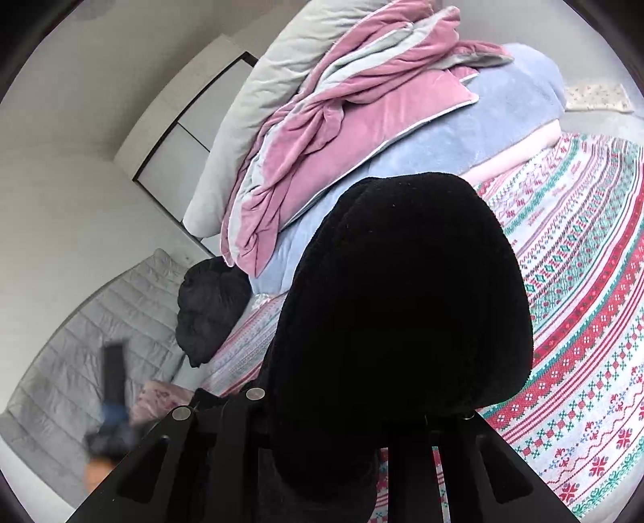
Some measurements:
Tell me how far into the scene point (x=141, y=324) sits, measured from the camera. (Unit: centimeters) 98.6 cm.
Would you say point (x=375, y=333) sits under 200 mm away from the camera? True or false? true
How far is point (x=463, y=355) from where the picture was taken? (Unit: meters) About 0.065 m from the camera.
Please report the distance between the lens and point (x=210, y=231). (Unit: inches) Close to 25.5 in.
